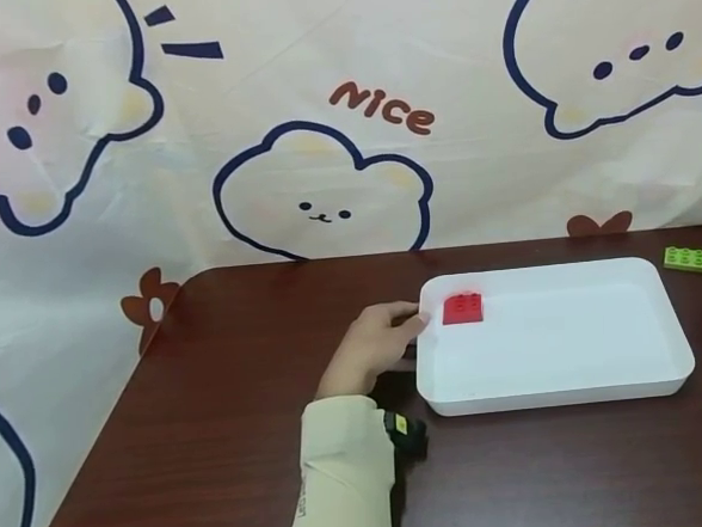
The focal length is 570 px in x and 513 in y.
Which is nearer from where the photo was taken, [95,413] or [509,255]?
[95,413]

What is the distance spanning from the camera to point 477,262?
712 mm

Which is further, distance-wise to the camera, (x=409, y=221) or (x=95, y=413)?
(x=409, y=221)

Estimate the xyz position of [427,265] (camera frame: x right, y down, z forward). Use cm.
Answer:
(9.6, 0.3, 72.6)

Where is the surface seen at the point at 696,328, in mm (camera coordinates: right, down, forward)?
(368, 81, 552)

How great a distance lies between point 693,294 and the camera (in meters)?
0.593

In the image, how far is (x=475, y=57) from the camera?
53.0 cm

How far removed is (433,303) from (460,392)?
0.132 meters

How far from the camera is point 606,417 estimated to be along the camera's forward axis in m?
0.506

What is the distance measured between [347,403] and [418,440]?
0.320ft

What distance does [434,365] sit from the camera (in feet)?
1.970

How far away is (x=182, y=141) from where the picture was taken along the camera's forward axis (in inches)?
26.53

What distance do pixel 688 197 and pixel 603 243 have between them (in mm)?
126

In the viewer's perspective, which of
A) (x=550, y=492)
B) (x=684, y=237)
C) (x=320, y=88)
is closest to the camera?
(x=550, y=492)

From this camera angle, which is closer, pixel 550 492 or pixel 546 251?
pixel 550 492

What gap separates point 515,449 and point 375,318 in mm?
190

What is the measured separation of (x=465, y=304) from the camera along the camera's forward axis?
0.637 meters

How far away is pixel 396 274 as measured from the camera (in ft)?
2.379

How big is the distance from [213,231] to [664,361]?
1.788 ft

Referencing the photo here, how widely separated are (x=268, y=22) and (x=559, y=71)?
276 millimetres

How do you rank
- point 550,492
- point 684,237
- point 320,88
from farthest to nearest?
point 684,237
point 320,88
point 550,492

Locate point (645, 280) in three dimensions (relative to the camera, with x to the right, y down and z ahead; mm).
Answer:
(313, 22, 564)

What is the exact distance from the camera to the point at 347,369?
0.515 metres
